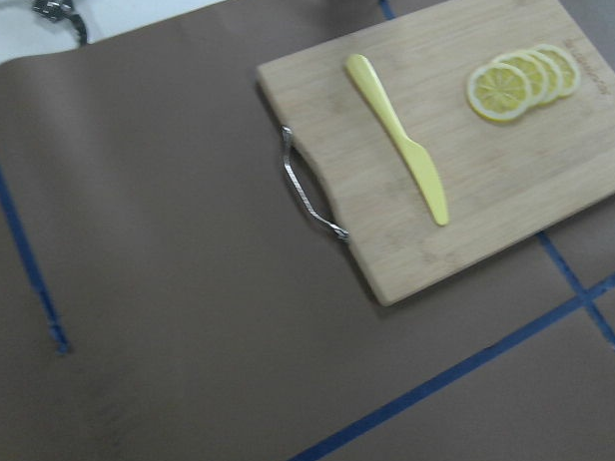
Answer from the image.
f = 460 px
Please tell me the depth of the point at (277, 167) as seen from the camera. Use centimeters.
The point at (277, 167) sits about 41.6 cm away.
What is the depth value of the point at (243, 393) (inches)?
About 13.9 in.
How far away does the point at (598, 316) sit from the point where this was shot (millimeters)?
398 mm or so.
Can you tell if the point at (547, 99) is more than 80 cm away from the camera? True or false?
False
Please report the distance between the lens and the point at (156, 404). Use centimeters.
It's about 34.4 cm away.
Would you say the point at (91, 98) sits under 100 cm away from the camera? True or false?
True
